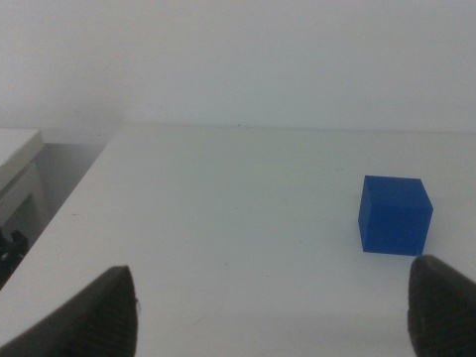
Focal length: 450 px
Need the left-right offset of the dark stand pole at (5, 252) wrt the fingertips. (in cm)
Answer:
24.2cm left
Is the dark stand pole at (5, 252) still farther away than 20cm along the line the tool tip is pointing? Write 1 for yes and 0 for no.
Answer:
1
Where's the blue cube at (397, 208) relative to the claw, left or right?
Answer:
Right
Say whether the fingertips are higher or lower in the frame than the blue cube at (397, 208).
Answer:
Lower
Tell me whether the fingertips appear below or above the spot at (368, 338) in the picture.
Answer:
Above
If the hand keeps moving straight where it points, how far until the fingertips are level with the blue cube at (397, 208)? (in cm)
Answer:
23.1cm
